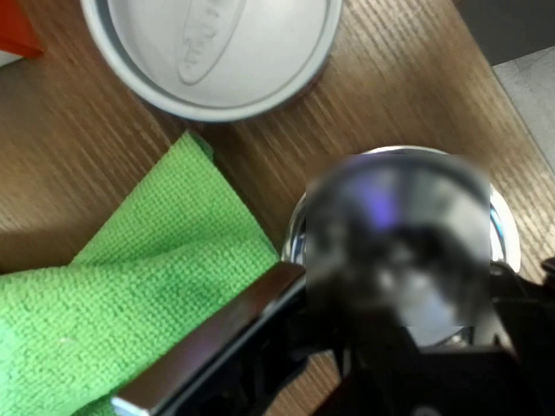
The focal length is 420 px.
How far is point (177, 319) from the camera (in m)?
0.15
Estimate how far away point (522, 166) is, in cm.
17.7
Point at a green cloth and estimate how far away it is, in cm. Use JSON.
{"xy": [134, 305], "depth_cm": 14.2}
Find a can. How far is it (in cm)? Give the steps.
Position in the image: (215, 52)
Edges: (106, 61), (325, 61)
Apparent span = 325 - 106 = 219 px
Physical span ≈ 6.0 cm
Depth = focal length × physical span / apparent span = 420 × 6.0 / 219 = 11.5 cm
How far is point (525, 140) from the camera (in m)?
0.17
